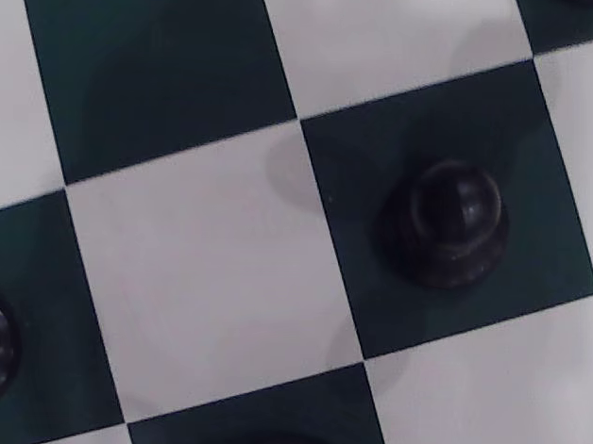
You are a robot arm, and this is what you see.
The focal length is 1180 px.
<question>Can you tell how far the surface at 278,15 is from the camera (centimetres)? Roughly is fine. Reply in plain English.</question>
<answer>The distance between the lens and the surface at 278,15 is 18 centimetres.</answer>
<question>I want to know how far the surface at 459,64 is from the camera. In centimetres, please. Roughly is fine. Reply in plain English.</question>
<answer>The surface at 459,64 has a depth from the camera of 18 centimetres.</answer>
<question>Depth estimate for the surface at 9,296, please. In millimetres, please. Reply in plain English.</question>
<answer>The camera is separated from the surface at 9,296 by 177 millimetres.</answer>
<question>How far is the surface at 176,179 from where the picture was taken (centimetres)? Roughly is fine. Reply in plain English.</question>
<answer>The distance from the camera to the surface at 176,179 is 18 centimetres.</answer>
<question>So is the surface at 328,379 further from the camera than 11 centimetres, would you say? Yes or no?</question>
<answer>Yes</answer>
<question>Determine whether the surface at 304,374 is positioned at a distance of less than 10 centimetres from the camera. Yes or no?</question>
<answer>No</answer>
